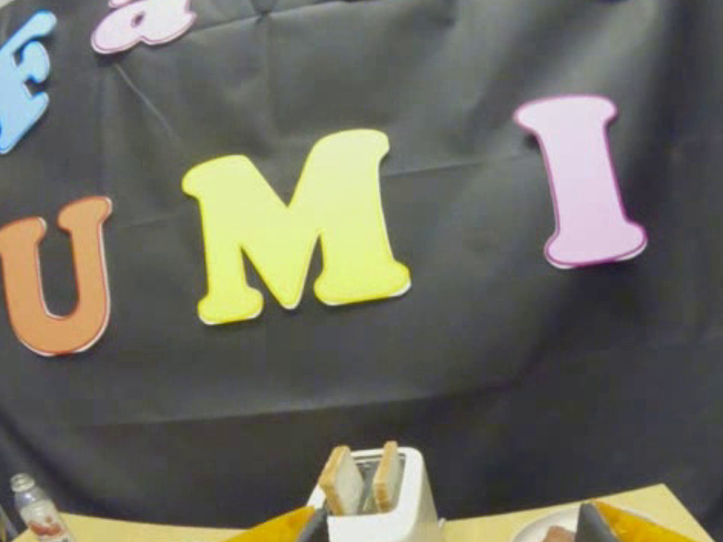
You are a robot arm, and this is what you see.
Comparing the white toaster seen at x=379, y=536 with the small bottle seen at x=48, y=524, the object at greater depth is the small bottle.
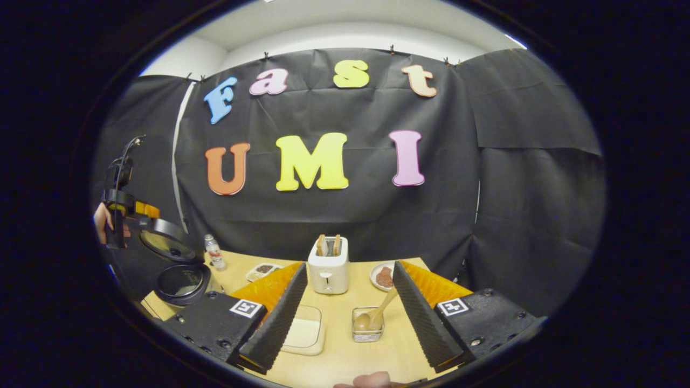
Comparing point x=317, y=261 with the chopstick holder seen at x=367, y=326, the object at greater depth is point x=317, y=261.
